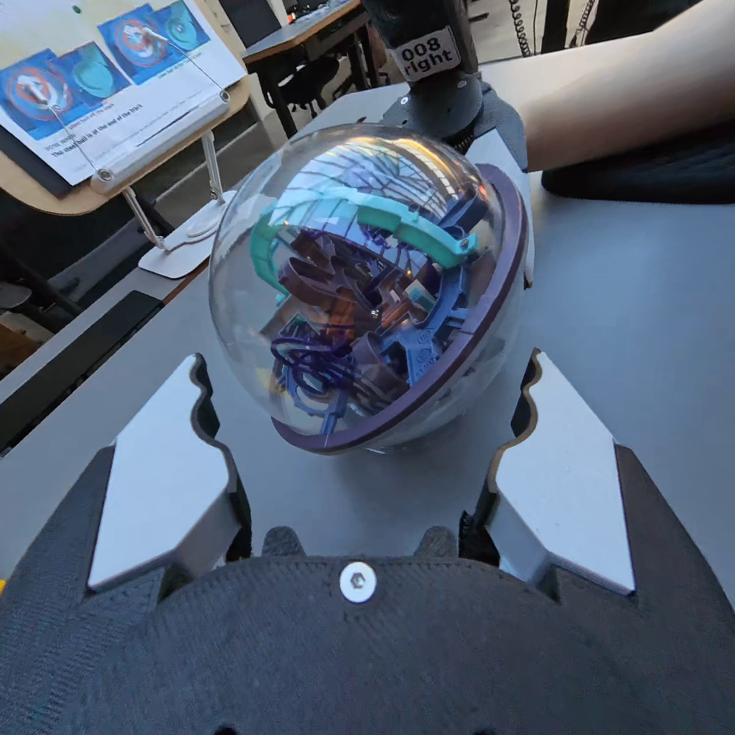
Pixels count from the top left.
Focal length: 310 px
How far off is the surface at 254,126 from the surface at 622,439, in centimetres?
531.7 cm.
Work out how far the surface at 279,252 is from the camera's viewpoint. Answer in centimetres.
11.9 cm.
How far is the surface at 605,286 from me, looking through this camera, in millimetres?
239 mm.
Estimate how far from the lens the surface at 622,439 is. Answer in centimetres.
17.8 cm.
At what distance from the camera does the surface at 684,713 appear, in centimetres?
4.1 cm.
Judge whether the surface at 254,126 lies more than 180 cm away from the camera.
Yes.
